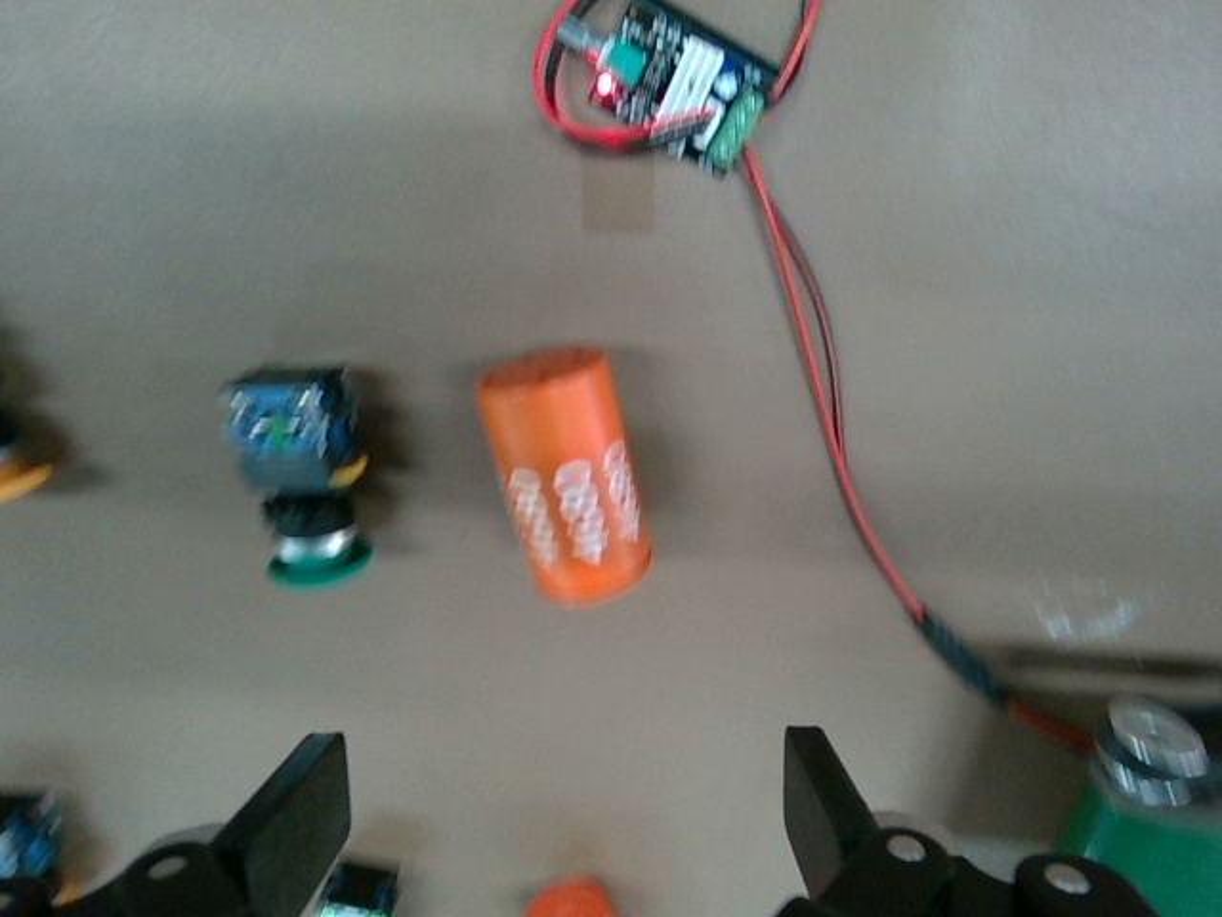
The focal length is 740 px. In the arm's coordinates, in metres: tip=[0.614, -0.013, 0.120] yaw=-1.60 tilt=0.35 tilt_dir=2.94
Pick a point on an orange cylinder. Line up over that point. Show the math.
Orange cylinder: at (548, 409)
Going straight down, the gripper lands at: (603, 533)
Gap right in the image ≈ -0.016 m
Gap up in the image ≈ 0.045 m
Image right, in the arm's axes = (cos(yaw), sin(yaw)) = (cos(-1.60), sin(-1.60)) = (-0.029, -1.000)
Image up, in the arm's axes = (-sin(yaw), cos(yaw)) = (1.000, -0.029)
Move = gap right * image right + gap up * image up = -0.016 * (-0.029, -1.000) + 0.045 * (1.000, -0.029) = (0.045, 0.015) m
New position = tip + move = (0.614, -0.013) + (0.045, 0.015) = (0.659, 0.002) m
Distance to move = sqrt(0.045^2 + 0.015^2) = 0.047 m
Lined up already (within 0.02 m)? 0.047 >= 0.02, so no
